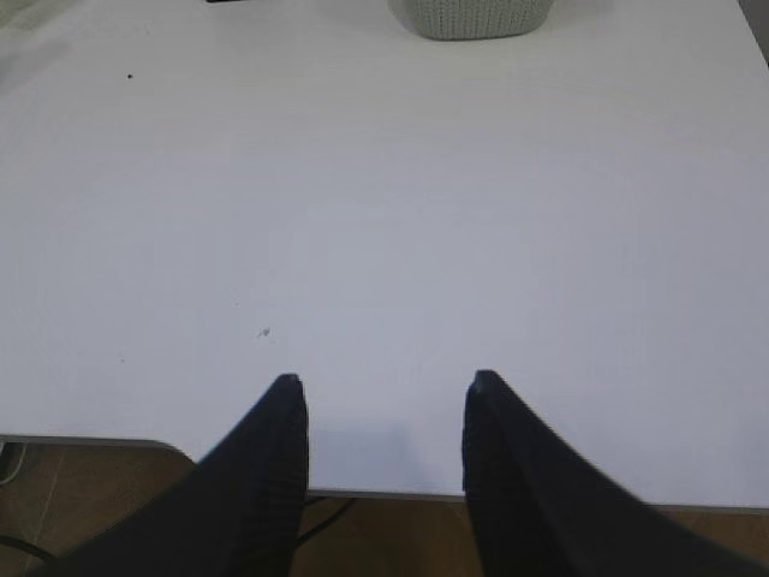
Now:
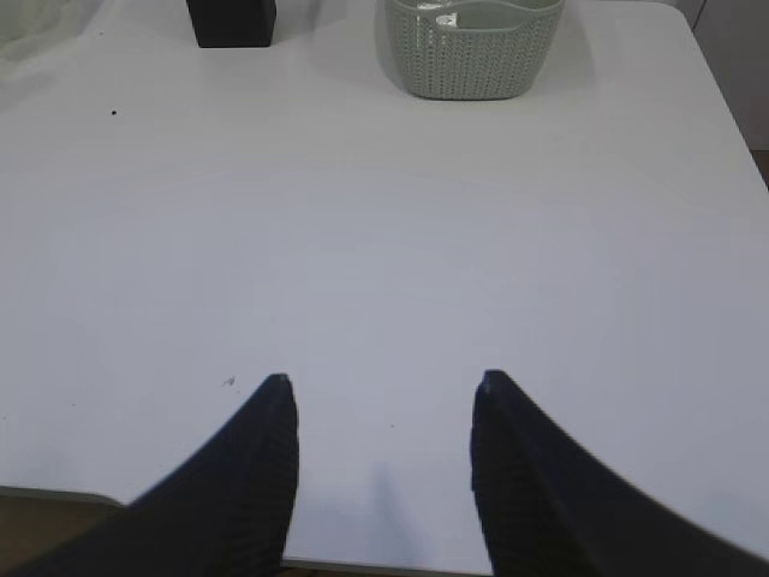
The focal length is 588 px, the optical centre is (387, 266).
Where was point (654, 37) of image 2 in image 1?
out of view
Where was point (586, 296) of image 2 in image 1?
[598, 236]
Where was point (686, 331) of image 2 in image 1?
[698, 267]
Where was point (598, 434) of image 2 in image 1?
[607, 369]
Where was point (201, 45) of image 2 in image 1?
[208, 1]
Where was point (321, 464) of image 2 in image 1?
[342, 404]
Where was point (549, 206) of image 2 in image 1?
[562, 146]
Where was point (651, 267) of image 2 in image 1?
[665, 204]
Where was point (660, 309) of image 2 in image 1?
[672, 246]
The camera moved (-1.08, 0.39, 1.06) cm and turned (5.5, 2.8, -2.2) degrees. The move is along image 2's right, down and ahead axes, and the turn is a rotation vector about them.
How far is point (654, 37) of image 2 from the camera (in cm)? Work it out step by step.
Match in image 1: out of view, so can't triangulate
Depth by eye ≈ 60.7 cm
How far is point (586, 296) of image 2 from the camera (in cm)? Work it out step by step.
Match in image 1: (598, 236)
Lens distortion: small
With the camera's turn undone = (598, 236) rotated by (-5.5, -2.8, 2.2) degrees = (566, 300)
Shift in x = 566 − 586 = -20 px
Pixels from centre = 566 − 387 = 179 px
Depth = (focal length × move right − pixels from centre × move ahead) ÷ shift = (588 × (-1.08) − 179 × 1.06) ÷ (-20) = (-635.04 − 189.74) ÷ (-20) = -824.78 ÷ (-20) = 41.2 cm
